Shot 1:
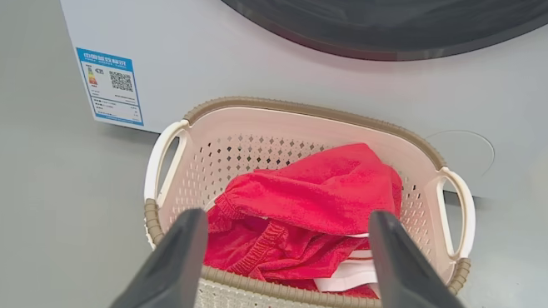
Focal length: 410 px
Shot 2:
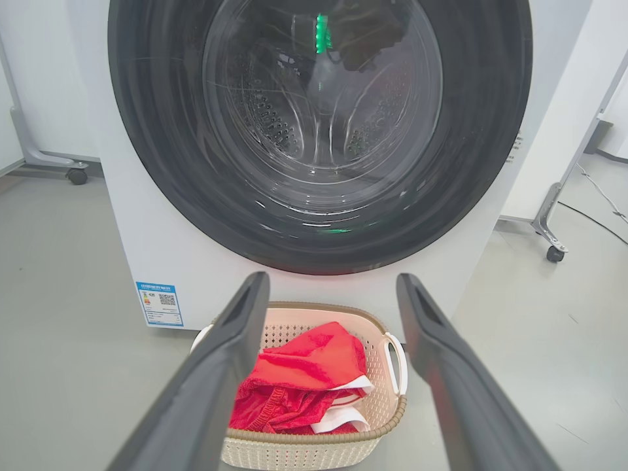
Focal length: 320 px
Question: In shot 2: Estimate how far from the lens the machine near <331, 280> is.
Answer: 55.1 centimeters.

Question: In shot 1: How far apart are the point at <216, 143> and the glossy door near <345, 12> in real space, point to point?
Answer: 19.2 centimeters.

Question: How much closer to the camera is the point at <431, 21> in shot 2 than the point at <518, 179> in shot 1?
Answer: 17.0 centimeters.

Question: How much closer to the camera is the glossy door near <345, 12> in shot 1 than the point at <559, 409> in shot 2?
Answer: 15.5 centimeters.

